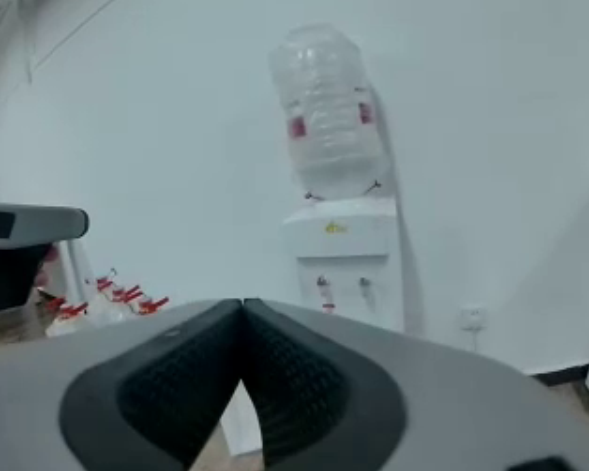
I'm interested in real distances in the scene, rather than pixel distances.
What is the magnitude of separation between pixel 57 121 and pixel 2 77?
1652 mm

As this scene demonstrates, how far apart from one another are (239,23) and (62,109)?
4.939 ft

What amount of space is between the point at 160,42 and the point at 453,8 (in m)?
1.271

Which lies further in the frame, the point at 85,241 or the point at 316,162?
the point at 85,241

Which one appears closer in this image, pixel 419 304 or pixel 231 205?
pixel 419 304

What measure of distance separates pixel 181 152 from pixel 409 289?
1.097m

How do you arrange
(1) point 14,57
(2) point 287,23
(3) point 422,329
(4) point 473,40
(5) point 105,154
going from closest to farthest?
(4) point 473,40 < (2) point 287,23 < (3) point 422,329 < (5) point 105,154 < (1) point 14,57

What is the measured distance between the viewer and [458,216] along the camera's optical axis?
35.66 inches

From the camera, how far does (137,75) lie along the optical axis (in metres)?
1.142

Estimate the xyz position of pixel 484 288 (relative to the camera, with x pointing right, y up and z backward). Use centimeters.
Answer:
(65.6, -20.6, -94.2)

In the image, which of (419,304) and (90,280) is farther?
(90,280)

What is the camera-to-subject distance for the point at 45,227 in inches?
6.09

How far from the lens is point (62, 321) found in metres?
1.011

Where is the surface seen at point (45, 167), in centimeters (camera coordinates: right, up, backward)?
(-194.4, 42.8, -166.9)

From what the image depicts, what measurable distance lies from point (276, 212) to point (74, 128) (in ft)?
5.012

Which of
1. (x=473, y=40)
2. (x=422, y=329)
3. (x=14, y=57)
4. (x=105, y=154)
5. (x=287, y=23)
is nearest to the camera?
(x=473, y=40)

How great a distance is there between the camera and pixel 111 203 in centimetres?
144.2

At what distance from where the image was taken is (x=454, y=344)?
1.029 m

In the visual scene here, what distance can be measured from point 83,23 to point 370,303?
2.233 metres

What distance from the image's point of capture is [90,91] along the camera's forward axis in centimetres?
128.9

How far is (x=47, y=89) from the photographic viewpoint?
1.459 metres

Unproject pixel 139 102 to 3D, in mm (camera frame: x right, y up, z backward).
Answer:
(-783, 652, -1180)

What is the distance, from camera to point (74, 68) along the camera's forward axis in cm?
130.2
